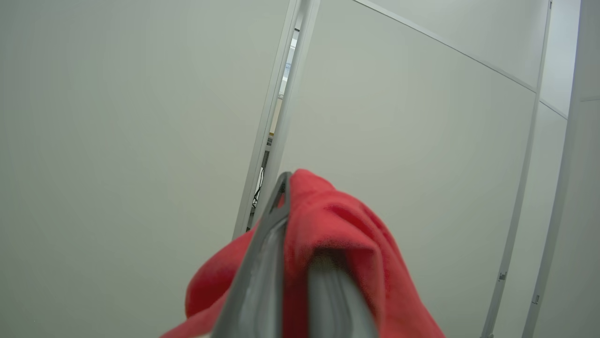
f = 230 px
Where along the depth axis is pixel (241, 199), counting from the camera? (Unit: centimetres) Around 60.7cm.
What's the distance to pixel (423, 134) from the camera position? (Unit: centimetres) Pixel (423, 134) sits about 74.4cm away.
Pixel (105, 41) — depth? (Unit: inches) The camera is 18.9in from pixel (105, 41).
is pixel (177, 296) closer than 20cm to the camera Nope.
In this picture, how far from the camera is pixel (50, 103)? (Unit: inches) The camera is 18.0in from pixel (50, 103).
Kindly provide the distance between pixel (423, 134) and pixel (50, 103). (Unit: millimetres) About 974mm, straight-line.
